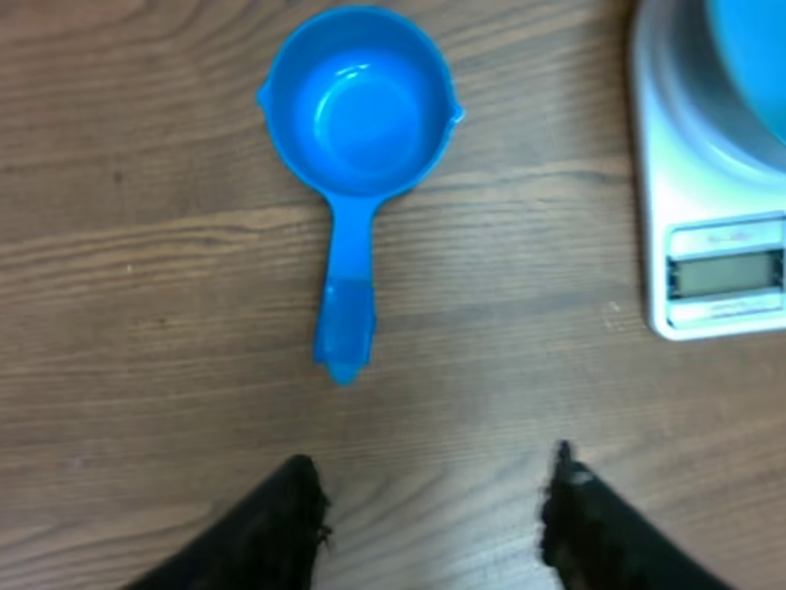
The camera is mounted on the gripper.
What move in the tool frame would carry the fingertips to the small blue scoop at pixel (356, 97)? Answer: 47 mm left / 42 mm up / 229 mm forward
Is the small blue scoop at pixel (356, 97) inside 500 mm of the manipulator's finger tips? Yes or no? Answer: yes
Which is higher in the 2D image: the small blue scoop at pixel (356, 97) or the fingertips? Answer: the small blue scoop at pixel (356, 97)
